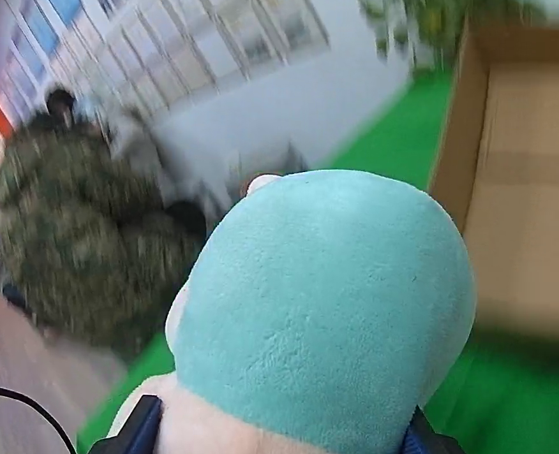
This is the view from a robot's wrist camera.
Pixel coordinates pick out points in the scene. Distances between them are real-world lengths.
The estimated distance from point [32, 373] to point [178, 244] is 220 centimeters.
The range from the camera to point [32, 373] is 252 centimeters.
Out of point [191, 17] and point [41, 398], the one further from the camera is point [41, 398].
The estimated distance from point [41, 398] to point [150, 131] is 211 centimeters.
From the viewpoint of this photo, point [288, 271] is 9 centimeters away.
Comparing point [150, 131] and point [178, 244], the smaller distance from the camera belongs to point [178, 244].
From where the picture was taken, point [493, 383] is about 24 centimeters away.
